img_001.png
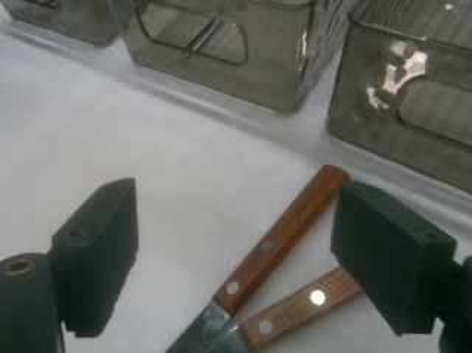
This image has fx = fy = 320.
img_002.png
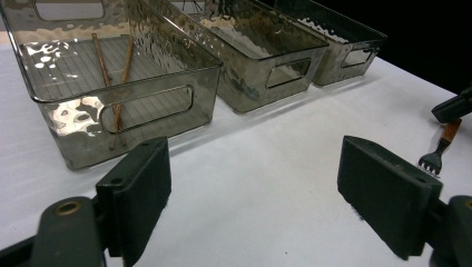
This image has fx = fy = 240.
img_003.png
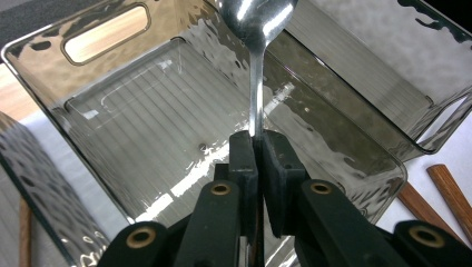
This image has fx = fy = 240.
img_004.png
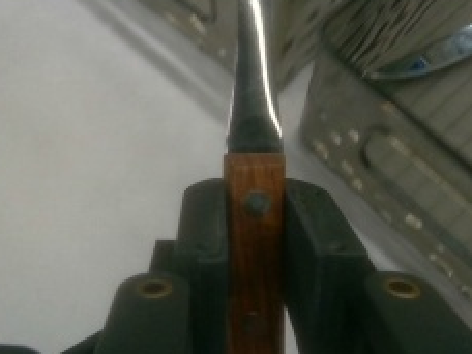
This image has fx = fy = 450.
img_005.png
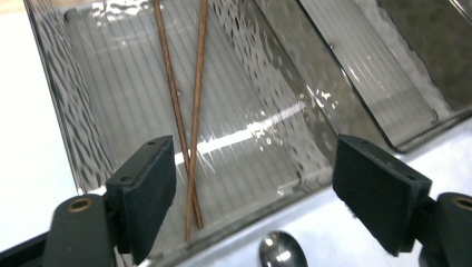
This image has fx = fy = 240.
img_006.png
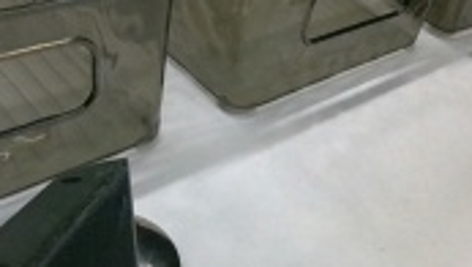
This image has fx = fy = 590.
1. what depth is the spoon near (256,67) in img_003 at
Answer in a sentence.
It's 3.6 inches away.
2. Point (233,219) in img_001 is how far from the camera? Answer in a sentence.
That's 7.2 inches.
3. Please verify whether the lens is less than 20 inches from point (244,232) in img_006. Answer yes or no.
Yes.
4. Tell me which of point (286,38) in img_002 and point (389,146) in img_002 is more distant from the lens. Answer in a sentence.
That's point (286,38) in img_002.
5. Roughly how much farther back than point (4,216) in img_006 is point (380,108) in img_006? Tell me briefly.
Something like 3.4 inches.
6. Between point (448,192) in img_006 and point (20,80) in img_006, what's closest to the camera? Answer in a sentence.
Point (20,80) in img_006 is closer.
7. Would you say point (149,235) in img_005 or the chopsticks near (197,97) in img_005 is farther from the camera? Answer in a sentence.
The chopsticks near (197,97) in img_005 is further.
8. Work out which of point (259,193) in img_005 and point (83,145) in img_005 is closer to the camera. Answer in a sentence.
It looks like point (83,145) in img_005 is nearer.
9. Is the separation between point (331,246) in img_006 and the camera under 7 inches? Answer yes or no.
No.
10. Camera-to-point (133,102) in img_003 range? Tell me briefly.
About 9.9 inches from the camera.
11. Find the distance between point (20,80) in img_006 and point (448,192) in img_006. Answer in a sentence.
I'd say 7.3 inches.
